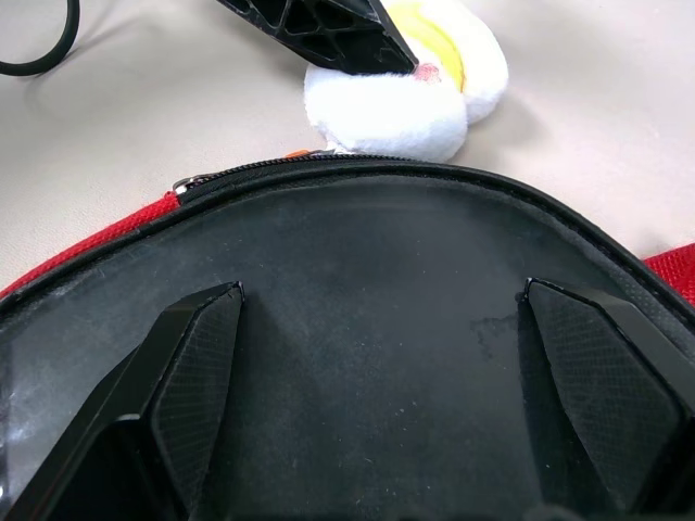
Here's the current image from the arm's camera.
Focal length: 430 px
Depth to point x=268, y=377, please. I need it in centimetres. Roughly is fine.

roughly 9 cm

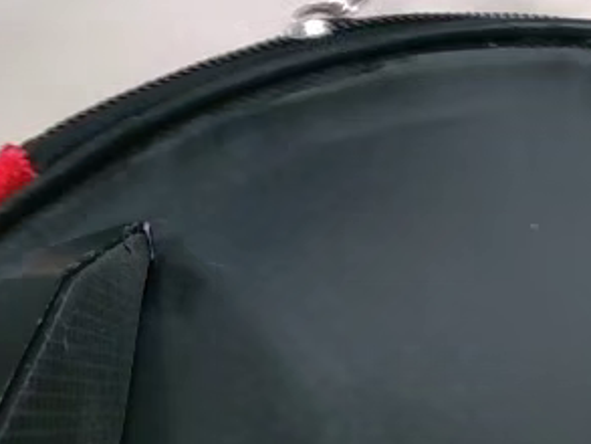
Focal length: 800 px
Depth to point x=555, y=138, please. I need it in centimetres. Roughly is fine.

roughly 11 cm

